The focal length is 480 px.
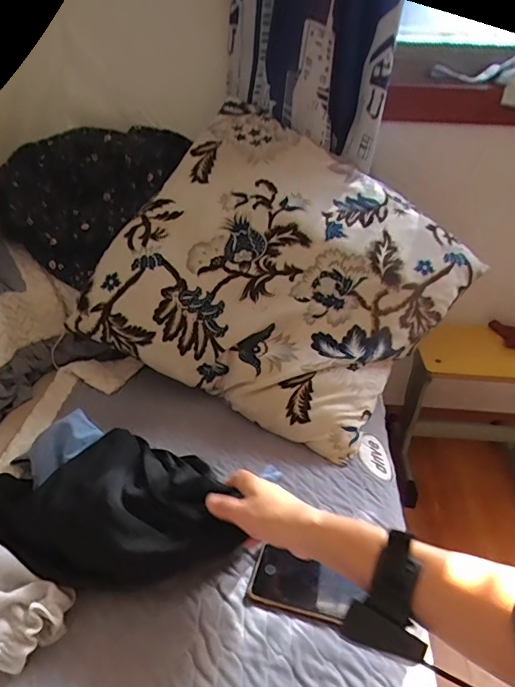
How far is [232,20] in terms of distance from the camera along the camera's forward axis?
919 millimetres

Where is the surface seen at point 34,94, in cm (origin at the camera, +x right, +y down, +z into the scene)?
(-49.0, -54.7, 105.1)

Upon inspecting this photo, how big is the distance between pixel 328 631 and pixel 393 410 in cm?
103.2

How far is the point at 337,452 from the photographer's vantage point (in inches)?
29.12

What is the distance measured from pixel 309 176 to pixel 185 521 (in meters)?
0.622

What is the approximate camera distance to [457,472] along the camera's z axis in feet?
4.101

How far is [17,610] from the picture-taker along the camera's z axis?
1.629 feet

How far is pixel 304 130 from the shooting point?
93.6cm

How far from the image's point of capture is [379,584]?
1.319ft

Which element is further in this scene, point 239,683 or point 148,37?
point 148,37

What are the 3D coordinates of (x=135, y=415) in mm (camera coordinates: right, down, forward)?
(-217, 128, 854)

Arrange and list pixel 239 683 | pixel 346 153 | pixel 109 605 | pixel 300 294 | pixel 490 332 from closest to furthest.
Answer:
pixel 239 683
pixel 109 605
pixel 300 294
pixel 346 153
pixel 490 332

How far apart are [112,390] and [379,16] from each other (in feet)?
2.642

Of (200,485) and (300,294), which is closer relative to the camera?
(200,485)

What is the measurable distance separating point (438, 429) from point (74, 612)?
103.1cm

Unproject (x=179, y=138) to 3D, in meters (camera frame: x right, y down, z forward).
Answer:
(-0.175, -0.462, 1.083)

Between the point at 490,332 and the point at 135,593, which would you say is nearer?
the point at 135,593

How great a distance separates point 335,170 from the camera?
91.3 centimetres

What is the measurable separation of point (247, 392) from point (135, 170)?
0.510 metres

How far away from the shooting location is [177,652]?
0.492m

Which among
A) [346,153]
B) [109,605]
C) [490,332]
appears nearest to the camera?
[109,605]

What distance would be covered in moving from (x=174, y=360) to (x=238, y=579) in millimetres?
376

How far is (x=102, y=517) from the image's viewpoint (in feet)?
1.713
